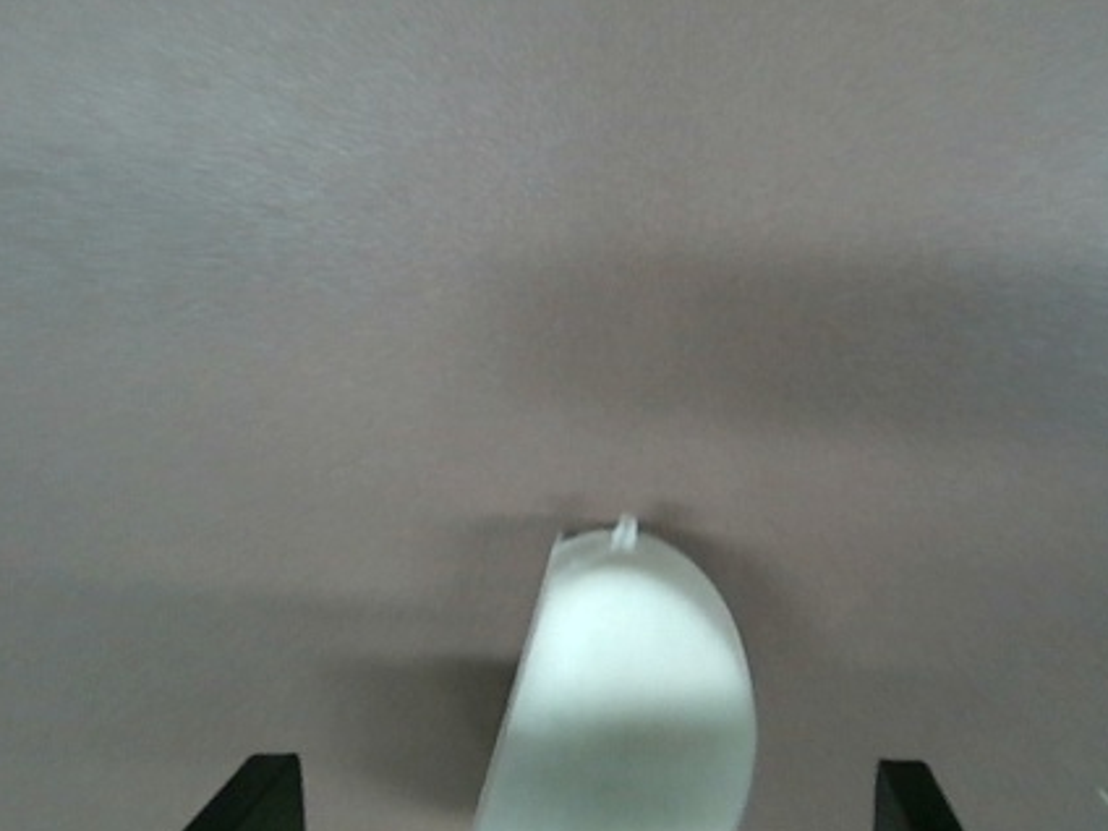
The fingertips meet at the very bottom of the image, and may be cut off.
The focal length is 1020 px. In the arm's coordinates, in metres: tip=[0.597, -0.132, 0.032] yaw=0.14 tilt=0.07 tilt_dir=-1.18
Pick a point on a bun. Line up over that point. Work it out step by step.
Bun: pixel (610, 748)
Spot straight below the gripper: (588, 813)
Gap right in the image: about 0.005 m
Gap up in the image: about 0.011 m
Image right, in the arm's axes = (cos(yaw), sin(yaw)) = (cos(0.14), sin(0.14)) = (0.990, 0.140)
Image up, in the arm's axes = (-sin(yaw), cos(yaw)) = (-0.140, 0.990)
Move = gap right * image right + gap up * image up = 0.005 * (0.990, 0.140) + 0.011 * (-0.140, 0.990) = (0.003, 0.012) m
New position = tip + move = (0.597, -0.132) + (0.003, 0.012) = (0.600, -0.120) m
Length of the move = sqrt(0.003^2 + 0.012^2) = 0.012 m
Lined up already (within 0.02 m)? 0.012 < 0.02, so yes
